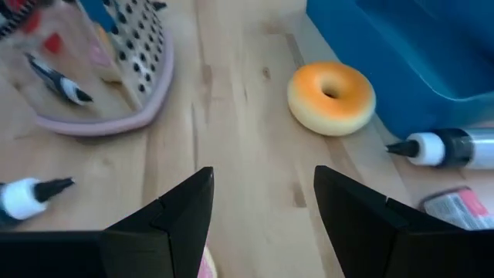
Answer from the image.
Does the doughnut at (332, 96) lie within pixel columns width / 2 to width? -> yes
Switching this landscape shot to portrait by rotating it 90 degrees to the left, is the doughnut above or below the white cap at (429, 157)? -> below
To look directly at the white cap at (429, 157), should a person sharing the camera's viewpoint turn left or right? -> right
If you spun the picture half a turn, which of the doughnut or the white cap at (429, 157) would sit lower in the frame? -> the doughnut
